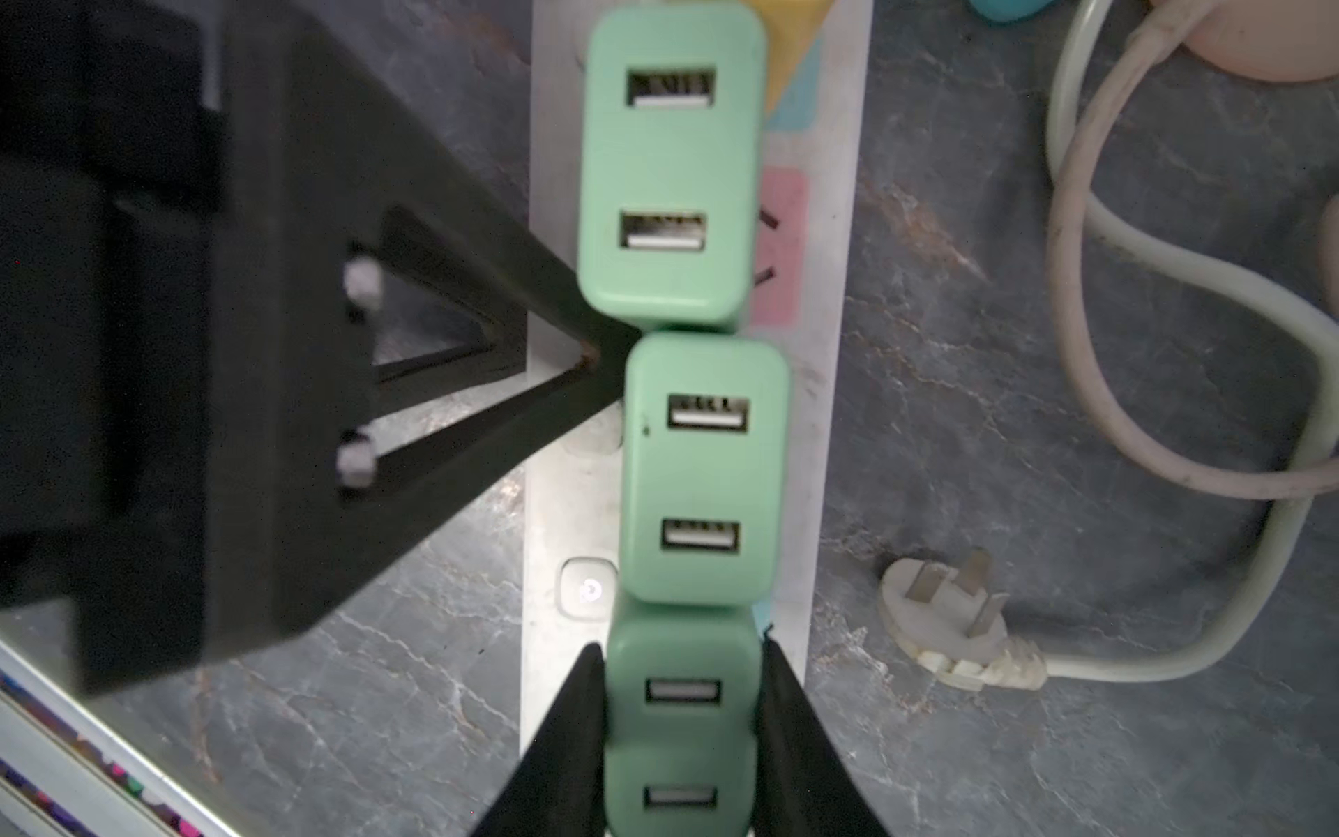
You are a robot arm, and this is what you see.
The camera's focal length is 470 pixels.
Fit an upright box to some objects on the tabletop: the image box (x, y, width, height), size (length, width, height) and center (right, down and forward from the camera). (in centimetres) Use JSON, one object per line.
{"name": "white power plug", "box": [879, 550, 168, 141], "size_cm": [4.6, 3.2, 2.1], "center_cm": [8.8, 5.8, 14.6]}

